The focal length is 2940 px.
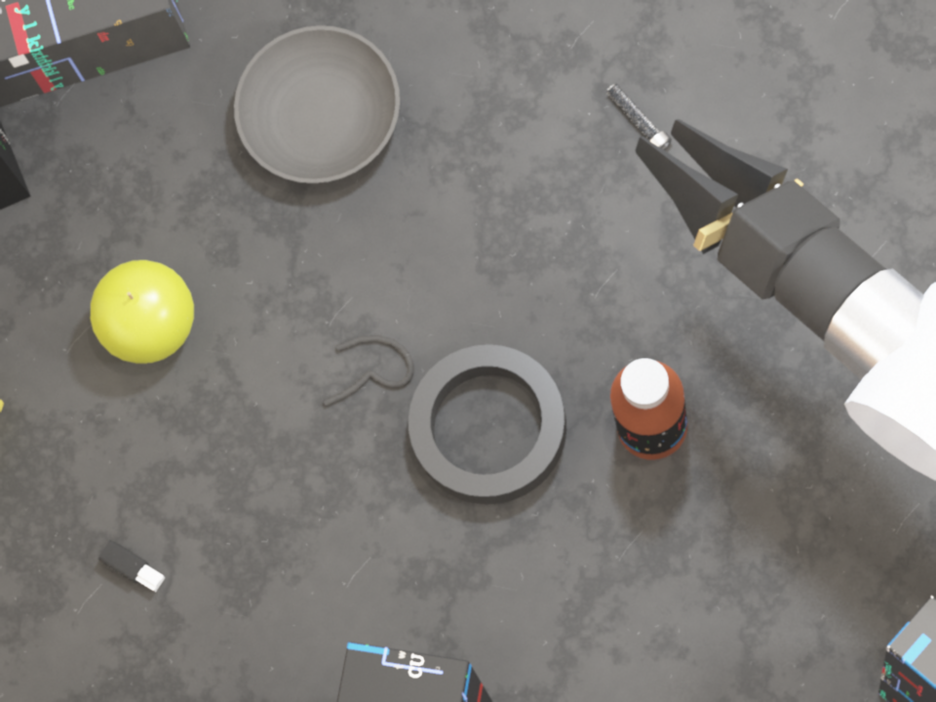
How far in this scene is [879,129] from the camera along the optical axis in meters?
2.043

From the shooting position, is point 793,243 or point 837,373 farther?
point 837,373

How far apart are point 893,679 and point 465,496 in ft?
1.056

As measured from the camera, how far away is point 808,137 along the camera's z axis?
6.715ft

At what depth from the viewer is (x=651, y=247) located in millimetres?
2037

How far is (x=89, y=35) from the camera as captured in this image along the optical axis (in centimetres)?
204.7

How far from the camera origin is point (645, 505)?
1.987 m

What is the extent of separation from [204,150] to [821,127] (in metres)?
0.436

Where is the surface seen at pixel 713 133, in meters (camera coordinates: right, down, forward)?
(0.171, -0.152, 2.055)

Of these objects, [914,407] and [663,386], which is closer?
[914,407]

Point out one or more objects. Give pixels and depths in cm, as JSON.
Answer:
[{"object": "plug", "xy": [130, 565], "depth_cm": 200.0}]

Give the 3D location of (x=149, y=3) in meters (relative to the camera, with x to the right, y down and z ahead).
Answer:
(-0.221, -0.241, 2.044)

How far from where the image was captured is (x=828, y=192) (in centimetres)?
203.4

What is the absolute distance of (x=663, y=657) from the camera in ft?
6.423

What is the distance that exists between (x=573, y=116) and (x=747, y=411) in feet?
0.810

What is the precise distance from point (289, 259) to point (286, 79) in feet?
0.435

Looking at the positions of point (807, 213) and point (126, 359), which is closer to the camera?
point (807, 213)

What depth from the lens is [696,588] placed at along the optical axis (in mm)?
1968
